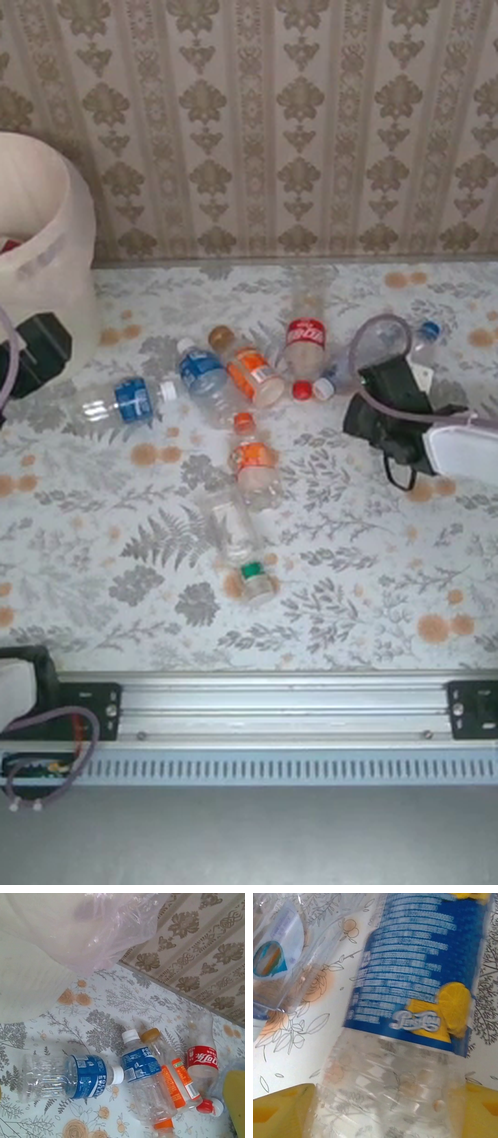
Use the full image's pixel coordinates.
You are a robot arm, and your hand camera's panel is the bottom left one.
[request] Side of the blue-labelled bottle located at 70,1076 with respect to the end effector: left or right?
1: left
2: right
[reply] 1
[request] How far is the blue-labelled bottle located at 70,1076 in front of your fingers, counting only the gripper's forward direction?
1: 7.2 inches
2: 4.4 inches
[reply] 1
